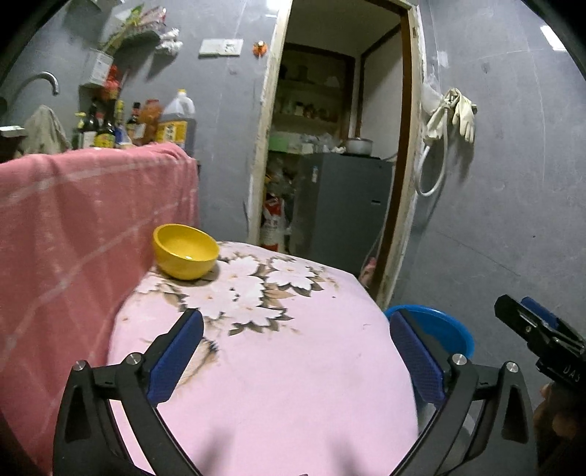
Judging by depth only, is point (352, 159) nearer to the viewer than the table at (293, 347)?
No
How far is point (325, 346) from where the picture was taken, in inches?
12.1
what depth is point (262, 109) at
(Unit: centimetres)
73.5
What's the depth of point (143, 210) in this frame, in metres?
0.349
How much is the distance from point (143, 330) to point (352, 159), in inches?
50.2
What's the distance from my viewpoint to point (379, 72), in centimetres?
132.7
